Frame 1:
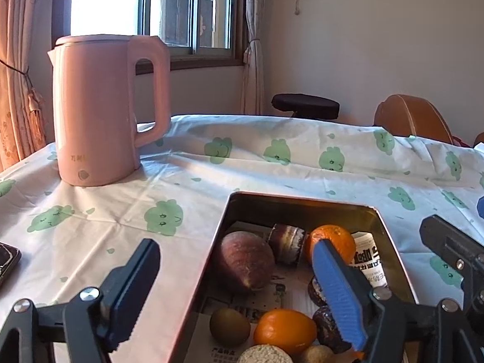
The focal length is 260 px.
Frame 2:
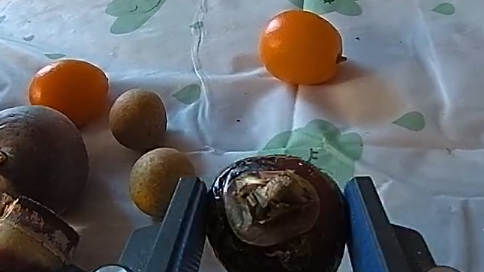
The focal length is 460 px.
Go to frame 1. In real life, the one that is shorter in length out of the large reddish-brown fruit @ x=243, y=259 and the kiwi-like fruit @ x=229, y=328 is the kiwi-like fruit.
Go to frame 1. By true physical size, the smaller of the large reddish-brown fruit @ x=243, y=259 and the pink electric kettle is the large reddish-brown fruit.
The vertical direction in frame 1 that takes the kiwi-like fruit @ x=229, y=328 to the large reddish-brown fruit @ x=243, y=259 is up.
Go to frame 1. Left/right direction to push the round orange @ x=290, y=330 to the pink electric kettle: left.
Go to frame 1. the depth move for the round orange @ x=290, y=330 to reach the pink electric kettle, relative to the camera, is farther
